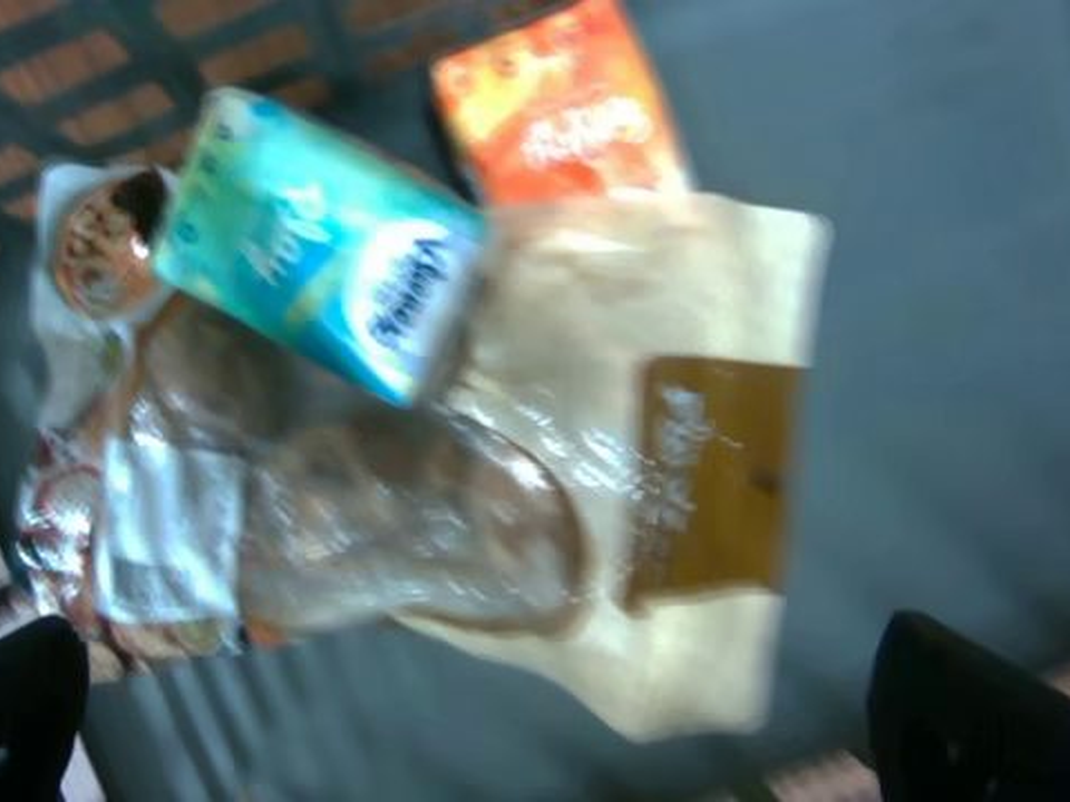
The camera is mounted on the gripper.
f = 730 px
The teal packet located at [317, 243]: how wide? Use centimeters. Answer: 5.0 centimeters
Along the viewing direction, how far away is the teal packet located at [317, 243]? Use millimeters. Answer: 167 millimeters
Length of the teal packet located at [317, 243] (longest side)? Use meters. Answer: 0.074 meters
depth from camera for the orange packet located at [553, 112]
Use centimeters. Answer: 19.0 centimeters
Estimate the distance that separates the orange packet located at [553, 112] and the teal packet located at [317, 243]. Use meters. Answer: 0.074 meters
